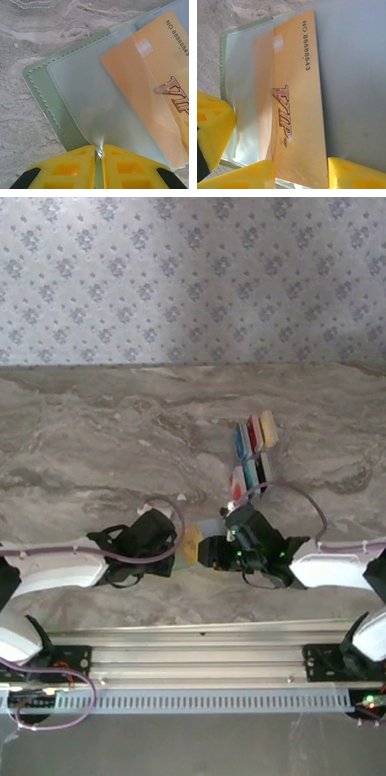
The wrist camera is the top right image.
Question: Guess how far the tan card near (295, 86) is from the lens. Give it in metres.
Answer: about 0.107 m

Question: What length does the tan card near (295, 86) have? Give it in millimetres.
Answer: about 89 mm

